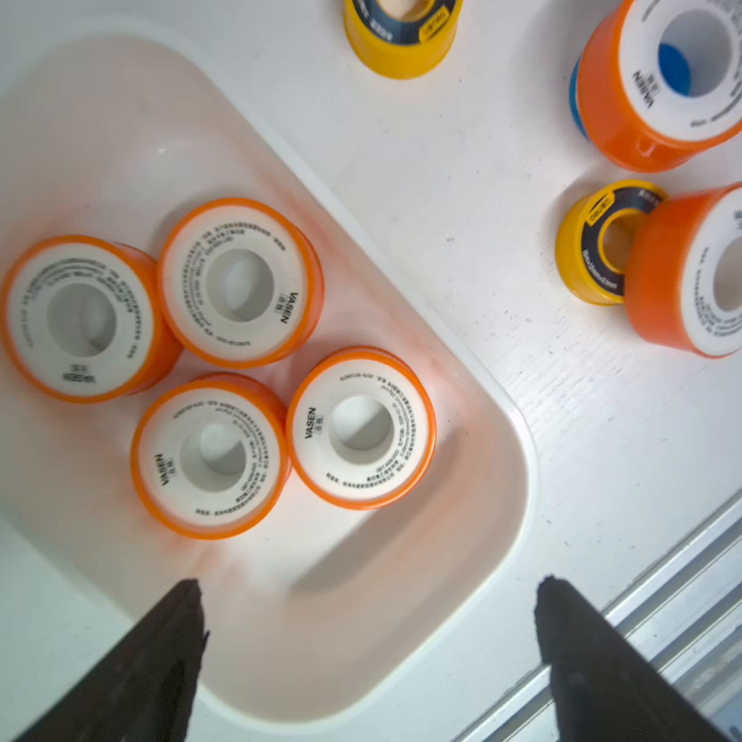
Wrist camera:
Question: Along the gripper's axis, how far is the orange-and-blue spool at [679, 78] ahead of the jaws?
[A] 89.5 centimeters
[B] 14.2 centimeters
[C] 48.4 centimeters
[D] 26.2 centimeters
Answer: [B]

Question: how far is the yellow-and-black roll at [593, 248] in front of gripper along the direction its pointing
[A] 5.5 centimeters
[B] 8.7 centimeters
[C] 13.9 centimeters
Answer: [C]

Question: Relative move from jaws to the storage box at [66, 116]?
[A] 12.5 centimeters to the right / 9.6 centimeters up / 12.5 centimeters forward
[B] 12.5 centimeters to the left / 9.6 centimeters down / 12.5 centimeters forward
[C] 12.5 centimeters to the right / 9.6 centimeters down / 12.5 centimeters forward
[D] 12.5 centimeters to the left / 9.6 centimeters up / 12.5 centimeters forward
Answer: [D]

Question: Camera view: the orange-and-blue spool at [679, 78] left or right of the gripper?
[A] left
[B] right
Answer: [B]

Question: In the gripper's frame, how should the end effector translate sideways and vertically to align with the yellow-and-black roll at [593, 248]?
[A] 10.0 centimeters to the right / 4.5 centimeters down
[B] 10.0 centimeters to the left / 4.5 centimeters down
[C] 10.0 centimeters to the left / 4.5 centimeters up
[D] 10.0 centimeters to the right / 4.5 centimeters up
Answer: [D]

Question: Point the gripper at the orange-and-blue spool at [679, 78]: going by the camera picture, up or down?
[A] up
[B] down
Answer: [A]

